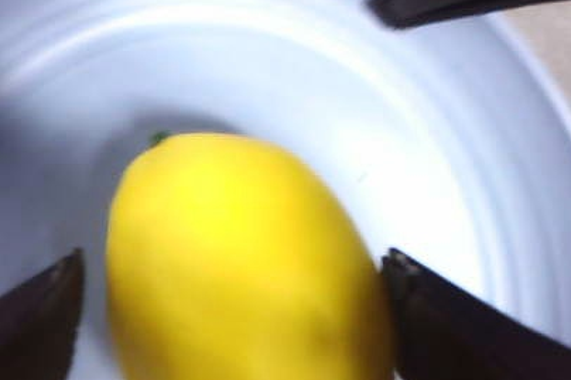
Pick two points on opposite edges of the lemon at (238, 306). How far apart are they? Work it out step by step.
True span ≈ 4.5 cm
Endpoints: (108, 306), (385, 306)
Span in pixels = 385 - 108 = 277 px
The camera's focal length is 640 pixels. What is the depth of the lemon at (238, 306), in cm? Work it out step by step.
Distance = focal length * true span / span in pixels = 640 * 4.5 / 277 = 10.4 cm
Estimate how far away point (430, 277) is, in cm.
9.9
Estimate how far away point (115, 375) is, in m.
0.10
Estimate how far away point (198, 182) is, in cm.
11.5
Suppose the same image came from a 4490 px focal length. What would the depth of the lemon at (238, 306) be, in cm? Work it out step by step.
Distance = focal length * true span / span in pixels = 4490 * 4.5 / 277 = 72.9 cm
